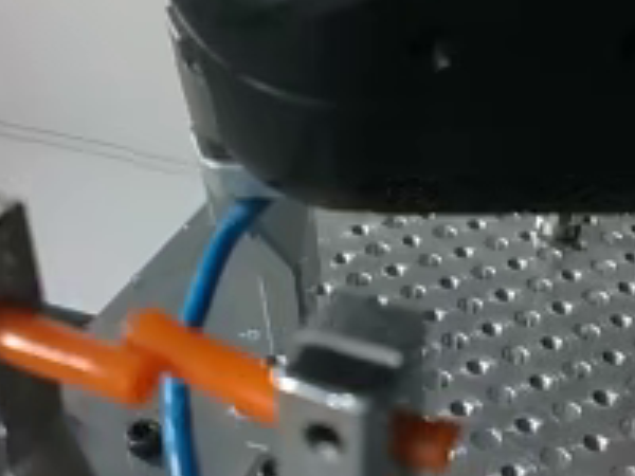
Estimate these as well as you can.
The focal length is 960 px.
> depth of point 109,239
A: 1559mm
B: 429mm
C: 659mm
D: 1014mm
A
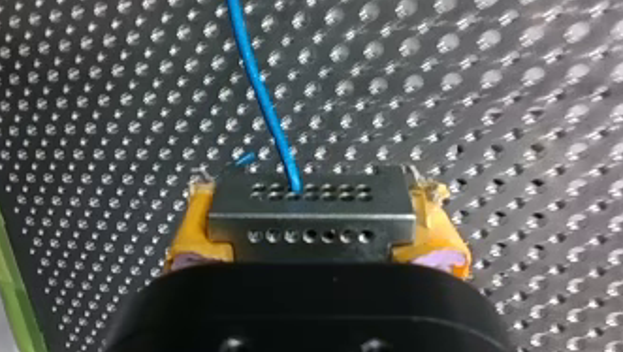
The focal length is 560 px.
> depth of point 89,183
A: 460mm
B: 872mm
A
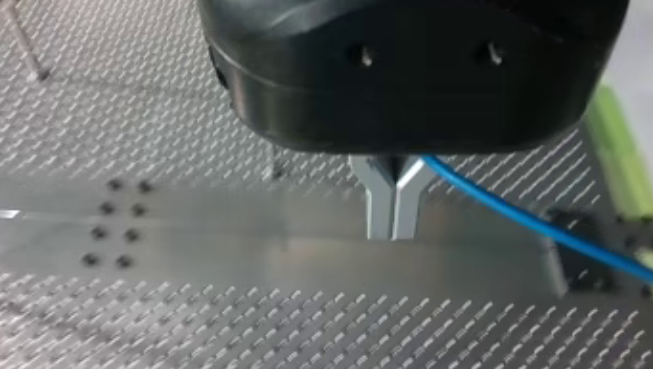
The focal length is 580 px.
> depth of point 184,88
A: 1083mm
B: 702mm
B
